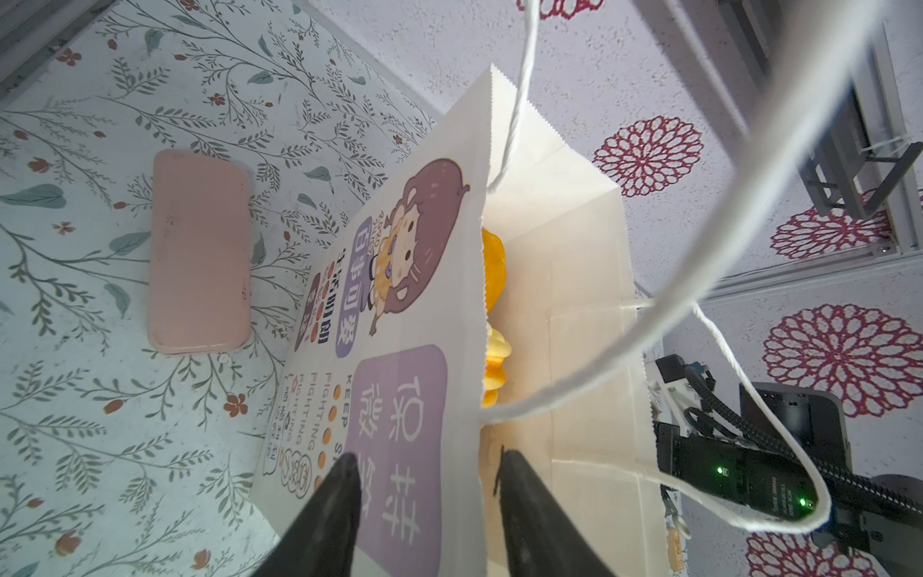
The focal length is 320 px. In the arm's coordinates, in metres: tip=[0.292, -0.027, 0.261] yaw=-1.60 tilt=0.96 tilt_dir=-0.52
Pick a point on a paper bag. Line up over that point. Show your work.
Paper bag: at (400, 400)
Where the gripper would land: (431, 472)
Error right in the image ≈ 0.003 m
Error up in the image ≈ 0.019 m
Image right, in the arm's axes = (cos(yaw), sin(yaw)) = (cos(-1.60), sin(-1.60)) = (-0.029, -1.000)
Image up, in the arm's axes = (-sin(yaw), cos(yaw)) = (1.000, -0.029)
Move = error right × image right + error up × image up = 0.003 × (-0.029, -1.000) + 0.019 × (1.000, -0.029) = (0.019, -0.004) m
Target = tip + move = (0.292, -0.027) + (0.019, -0.004) = (0.311, -0.031) m
Length of the move = √(0.019² + (-0.004)²) = 0.019 m
Lined up before the move (within 0.02 m)? 0.019 < 0.02, so yes
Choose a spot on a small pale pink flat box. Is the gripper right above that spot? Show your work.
Small pale pink flat box: at (200, 250)
Where the gripper would land: (431, 472)
Error right in the image ≈ -0.080 m
Error up in the image ≈ 0.134 m
Image right, in the arm's axes = (cos(yaw), sin(yaw)) = (cos(-1.60), sin(-1.60)) = (-0.029, -1.000)
Image up, in the arm's axes = (-sin(yaw), cos(yaw)) = (1.000, -0.029)
Move = error right × image right + error up × image up = -0.080 × (-0.029, -1.000) + 0.134 × (1.000, -0.029) = (0.136, 0.076) m
Target = tip + move = (0.292, -0.027) + (0.136, 0.076) = (0.428, 0.049) m
Length of the move = √(0.136² + 0.076²) = 0.156 m
Lined up (within 0.02 m)? 0.156 ≥ 0.02, so no
